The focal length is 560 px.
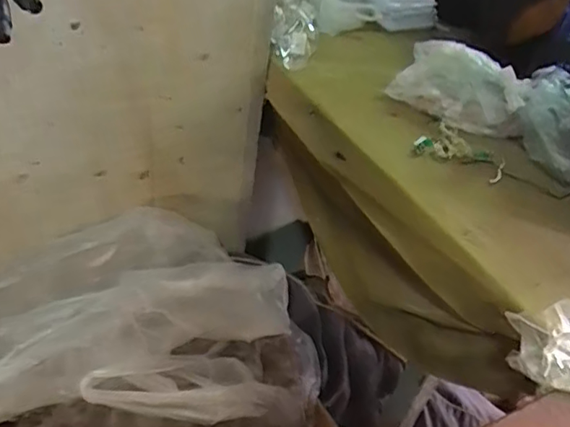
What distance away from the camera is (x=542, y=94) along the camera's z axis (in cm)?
58.2

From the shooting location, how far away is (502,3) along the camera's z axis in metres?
0.902

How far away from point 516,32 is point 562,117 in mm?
244

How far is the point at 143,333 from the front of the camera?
64.3 cm

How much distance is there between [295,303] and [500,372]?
1.292 feet

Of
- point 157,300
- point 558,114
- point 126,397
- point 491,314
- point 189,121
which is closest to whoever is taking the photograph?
point 491,314

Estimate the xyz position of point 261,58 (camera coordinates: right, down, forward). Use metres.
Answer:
(-0.030, -0.200, 0.713)

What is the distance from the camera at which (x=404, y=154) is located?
594 mm

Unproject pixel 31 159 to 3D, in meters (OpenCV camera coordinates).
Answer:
(-0.296, -0.063, 0.649)

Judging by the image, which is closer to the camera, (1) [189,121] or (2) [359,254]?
(2) [359,254]

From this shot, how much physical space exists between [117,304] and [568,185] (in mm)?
510

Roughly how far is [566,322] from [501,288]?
0.053 m

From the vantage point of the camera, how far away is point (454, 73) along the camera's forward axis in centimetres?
66.9

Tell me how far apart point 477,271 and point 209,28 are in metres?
0.407

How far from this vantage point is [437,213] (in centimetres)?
52.9

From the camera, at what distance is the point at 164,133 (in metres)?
0.714

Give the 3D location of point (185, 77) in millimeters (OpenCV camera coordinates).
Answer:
(-122, -166, 678)

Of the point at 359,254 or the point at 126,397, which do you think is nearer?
the point at 126,397

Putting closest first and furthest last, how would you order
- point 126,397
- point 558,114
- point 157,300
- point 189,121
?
point 126,397 < point 558,114 < point 157,300 < point 189,121

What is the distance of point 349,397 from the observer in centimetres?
87.3

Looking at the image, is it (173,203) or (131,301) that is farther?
(173,203)

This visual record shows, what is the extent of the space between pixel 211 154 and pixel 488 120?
0.361 metres

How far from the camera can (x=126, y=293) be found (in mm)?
633
